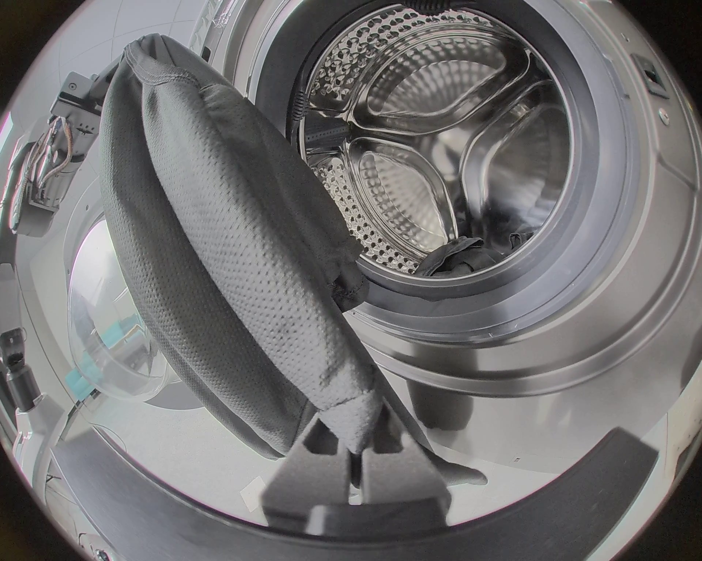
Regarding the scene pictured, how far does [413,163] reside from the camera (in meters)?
0.335

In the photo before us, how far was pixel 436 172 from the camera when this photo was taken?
31.2cm

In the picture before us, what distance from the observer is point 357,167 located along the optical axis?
439 mm

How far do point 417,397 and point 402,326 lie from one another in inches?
4.72

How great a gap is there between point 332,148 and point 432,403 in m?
0.520

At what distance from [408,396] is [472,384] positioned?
0.105 meters

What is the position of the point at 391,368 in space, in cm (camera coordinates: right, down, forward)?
(5.0, 11.0, 22.2)

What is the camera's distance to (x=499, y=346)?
119 millimetres

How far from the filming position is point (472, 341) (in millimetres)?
132

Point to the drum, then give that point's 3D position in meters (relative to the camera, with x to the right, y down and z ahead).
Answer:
[439, 125], at (0.156, -0.276, 0.259)

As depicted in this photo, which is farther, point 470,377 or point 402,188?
point 402,188

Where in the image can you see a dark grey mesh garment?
(234, 248)

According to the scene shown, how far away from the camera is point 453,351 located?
0.498ft

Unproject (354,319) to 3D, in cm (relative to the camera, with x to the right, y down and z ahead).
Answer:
(0.4, 4.7, 22.8)

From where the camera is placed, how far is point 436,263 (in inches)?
10.27

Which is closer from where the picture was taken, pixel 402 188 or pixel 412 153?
pixel 412 153

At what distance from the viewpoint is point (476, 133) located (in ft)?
0.755

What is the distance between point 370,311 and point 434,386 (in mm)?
112

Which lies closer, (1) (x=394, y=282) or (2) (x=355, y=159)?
(1) (x=394, y=282)
